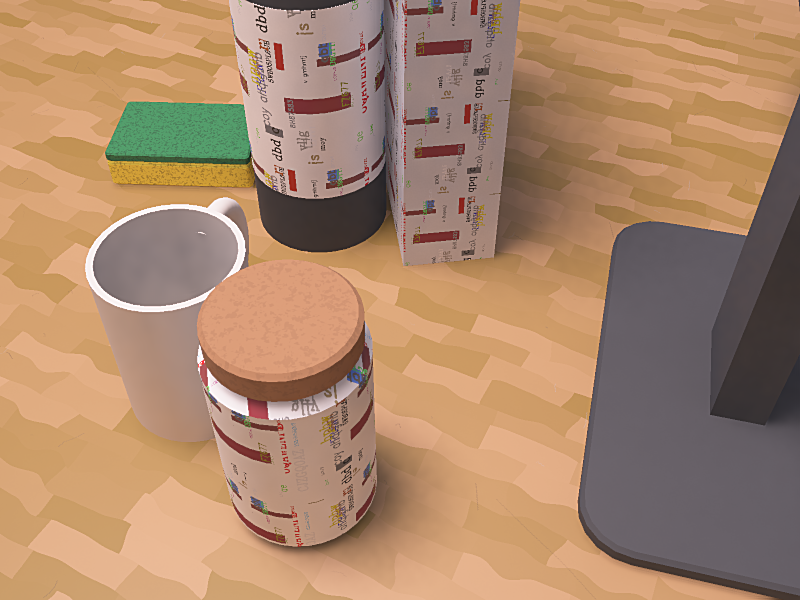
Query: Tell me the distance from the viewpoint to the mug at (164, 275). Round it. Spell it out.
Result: Forty-three centimetres.
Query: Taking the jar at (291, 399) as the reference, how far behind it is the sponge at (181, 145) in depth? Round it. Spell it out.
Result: Twenty-three centimetres.
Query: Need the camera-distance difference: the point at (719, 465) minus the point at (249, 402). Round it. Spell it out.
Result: Nine centimetres.
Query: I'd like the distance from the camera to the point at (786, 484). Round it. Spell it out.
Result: Forty centimetres.
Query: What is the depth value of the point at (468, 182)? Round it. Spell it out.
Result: Forty-seven centimetres.
